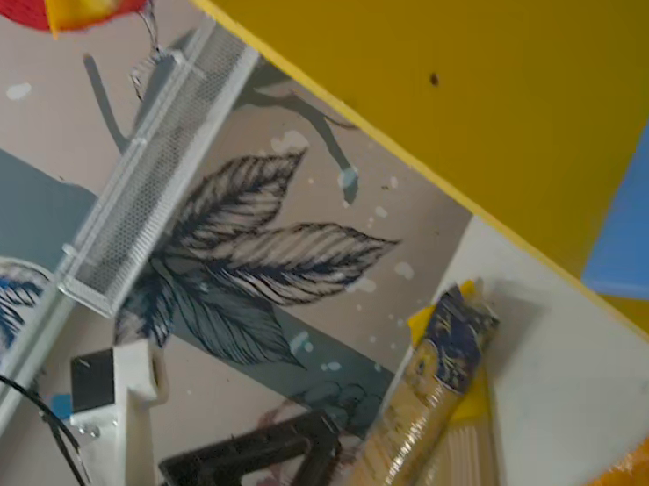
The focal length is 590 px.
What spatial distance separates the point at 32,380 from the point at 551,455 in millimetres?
481

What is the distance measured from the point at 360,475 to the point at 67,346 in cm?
32.7

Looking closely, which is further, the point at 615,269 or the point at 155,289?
the point at 155,289

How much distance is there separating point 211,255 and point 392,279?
0.230m

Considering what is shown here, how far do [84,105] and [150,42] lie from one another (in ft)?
0.310

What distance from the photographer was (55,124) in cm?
59.5

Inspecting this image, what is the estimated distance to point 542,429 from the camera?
0.482 meters

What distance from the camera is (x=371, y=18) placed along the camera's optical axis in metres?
0.277

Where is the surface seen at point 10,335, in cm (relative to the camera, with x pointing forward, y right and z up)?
(59.0, -32.3, -8.9)

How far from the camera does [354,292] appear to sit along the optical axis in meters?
0.731

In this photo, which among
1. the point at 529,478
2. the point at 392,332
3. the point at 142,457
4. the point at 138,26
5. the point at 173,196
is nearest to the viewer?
the point at 142,457

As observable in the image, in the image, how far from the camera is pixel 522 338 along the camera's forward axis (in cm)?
54.9

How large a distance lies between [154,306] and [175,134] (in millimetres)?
181

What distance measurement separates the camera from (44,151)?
0.593m

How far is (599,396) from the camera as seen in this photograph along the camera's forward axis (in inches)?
17.89

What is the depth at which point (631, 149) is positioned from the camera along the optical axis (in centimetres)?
34.1

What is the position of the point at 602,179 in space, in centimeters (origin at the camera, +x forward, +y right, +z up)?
(33.4, 15.1, 3.3)

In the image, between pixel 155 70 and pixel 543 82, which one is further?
pixel 155 70

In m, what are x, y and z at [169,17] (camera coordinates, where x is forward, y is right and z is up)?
(0.631, -0.168, 0.227)

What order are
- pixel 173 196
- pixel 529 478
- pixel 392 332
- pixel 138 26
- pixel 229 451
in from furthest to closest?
pixel 392 332 → pixel 138 26 → pixel 173 196 → pixel 529 478 → pixel 229 451

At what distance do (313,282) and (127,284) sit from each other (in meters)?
0.231

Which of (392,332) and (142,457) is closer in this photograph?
(142,457)

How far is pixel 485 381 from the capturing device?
0.556m
